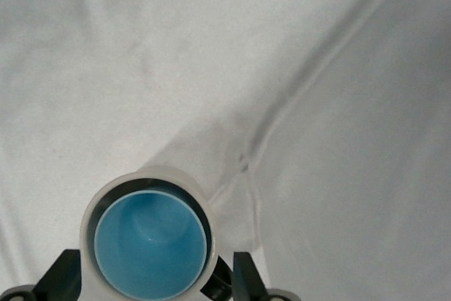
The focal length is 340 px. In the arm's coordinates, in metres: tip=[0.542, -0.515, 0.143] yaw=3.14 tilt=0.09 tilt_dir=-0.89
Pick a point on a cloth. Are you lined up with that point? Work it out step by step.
Cloth: at (273, 65)
Going straight down, the gripper lands at: (174, 217)
Error right in the image: about 0.089 m
Error up in the image: about 0.129 m
Image right, in the arm's axes = (cos(yaw), sin(yaw)) = (cos(3.14), sin(3.14)) = (-1.000, 0.002)
Image up, in the arm's axes = (-sin(yaw), cos(yaw)) = (-0.002, -1.000)
Move = error right * image right + error up * image up = 0.089 * (-1.000, 0.002) + 0.129 * (-0.002, -1.000) = (-0.089, -0.129) m
Goal = tip + move = (0.542, -0.515) + (-0.089, -0.129) = (0.453, -0.644) m
Distance to move = sqrt((-0.089)^2 + (-0.129)^2) = 0.157 m
Lined up (within 0.02 m)? 0.157 >= 0.02, so no
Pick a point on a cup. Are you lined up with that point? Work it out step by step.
Cup: at (149, 246)
Going straight down, the gripper lands at: (174, 217)
Error right in the image: about -0.019 m
Error up in the image: about -0.020 m
Image right, in the arm's axes = (cos(yaw), sin(yaw)) = (cos(3.14), sin(3.14)) = (-1.000, 0.002)
Image up, in the arm's axes = (-sin(yaw), cos(yaw)) = (-0.002, -1.000)
Move = error right * image right + error up * image up = -0.019 * (-1.000, 0.002) + (-0.020) * (-0.002, -1.000) = (0.019, 0.020) m
Goal = tip + move = (0.542, -0.515) + (0.019, 0.020) = (0.561, -0.495) m
Distance to move = sqrt(0.019^2 + 0.020^2) = 0.028 m
Lined up (within 0.02 m)? 0.028 >= 0.02, so no
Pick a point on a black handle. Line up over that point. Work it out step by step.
Black handle: at (216, 290)
Going straight down, the gripper lands at: (174, 217)
Error right in the image: about 0.034 m
Error up in the image: about -0.051 m
Image right, in the arm's axes = (cos(yaw), sin(yaw)) = (cos(3.14), sin(3.14)) = (-1.000, 0.002)
Image up, in the arm's axes = (-sin(yaw), cos(yaw)) = (-0.002, -1.000)
Move = error right * image right + error up * image up = 0.034 * (-1.000, 0.002) + (-0.051) * (-0.002, -1.000) = (-0.034, 0.051) m
Goal = tip + move = (0.542, -0.515) + (-0.034, 0.051) = (0.508, -0.464) m
Distance to move = sqrt((-0.034)^2 + 0.051^2) = 0.061 m
Lined up to begin with (within 0.02 m)? 0.061 >= 0.02, so no
